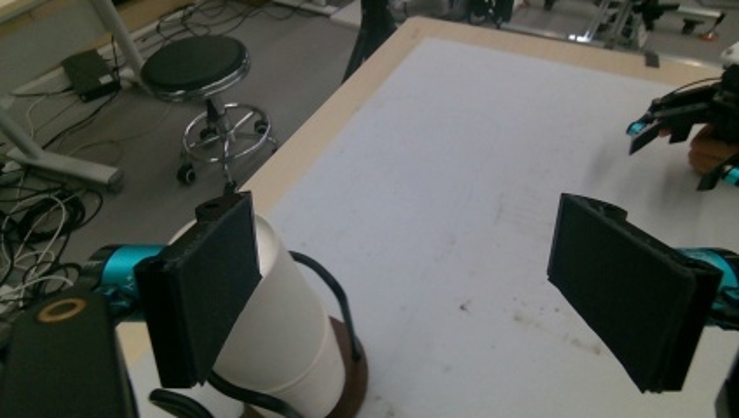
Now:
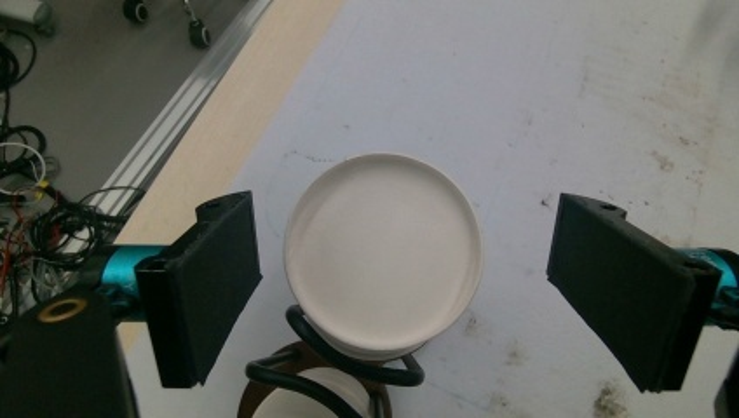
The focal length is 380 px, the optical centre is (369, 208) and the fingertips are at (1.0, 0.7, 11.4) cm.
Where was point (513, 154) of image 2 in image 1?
[438, 266]
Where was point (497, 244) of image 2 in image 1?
[419, 342]
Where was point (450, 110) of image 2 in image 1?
[388, 233]
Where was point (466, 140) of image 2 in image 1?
[398, 255]
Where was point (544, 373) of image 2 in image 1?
out of view
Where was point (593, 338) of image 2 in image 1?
out of view
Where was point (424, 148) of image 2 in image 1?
[363, 261]
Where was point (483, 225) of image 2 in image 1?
[408, 325]
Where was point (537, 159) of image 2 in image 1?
[458, 271]
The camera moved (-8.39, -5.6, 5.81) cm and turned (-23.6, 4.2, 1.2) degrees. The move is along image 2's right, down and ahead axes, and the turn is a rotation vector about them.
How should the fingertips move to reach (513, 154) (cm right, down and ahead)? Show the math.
In image 1: (438, 266)
Lens distortion: small
Corrected for the turn = (438, 266) rotated by (23.6, -4.2, -1.2) degrees = (410, 106)
Shift in x = 410 - 513 = -103 px
Pixels from centre = 410 - 369 = 41 px
Depth = (focal length * move right - pixels from centre * move ahead) / shift = (380 * (-8.39) - 41 * 5.81) / (-103) = (-3188.2 - 238.21) / (-103) = -3426.41 / (-103) = 33.3 cm
Right of the camera = (x - centre x) * depth / focal length = (513 - 369) * 33.3 / 380 = 12.6 cm
Down from the camera = (y - centre y) * depth / focal length = (154 - 208) * 33.3 / 380 = -4.7 cm
From the fingertips = (right, down, depth) - fingertips = (12.6, -4.7, 33.3) - (1.0, 0.7, 11.4) = (11.6, -5.4, 21.9) cm
Between the fingers? no
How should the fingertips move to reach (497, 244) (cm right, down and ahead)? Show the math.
In image 1: (419, 342)
Lens distortion: small
Corrected for the turn = (419, 342) rotated by (23.6, -4.2, -1.2) degrees = (390, 179)
Shift in x = 390 - 497 = -107 px
Pixels from centre = 390 - 369 = 21 px
Depth = (focal length * move right - pixels from centre * move ahead) / shift = (380 * (-8.39) - 21 * 5.81) / (-107) = (-3188.2 - 122.01) / (-107) = -3310.21 / (-107) = 30.9 cm
Right of the camera = (x - centre x) * depth / focal length = (497 - 369) * 30.9 / 380 = 10.4 cm
Down from the camera = (y - centre y) * depth / focal length = (244 - 208) * 30.9 / 380 = 2.9 cm
From the fingertips = (right, down, depth) - fingertips = (10.4, 2.9, 30.9) - (1.0, 0.7, 11.4) = (9.4, 2.2, 19.5) cm
Between the fingers? no
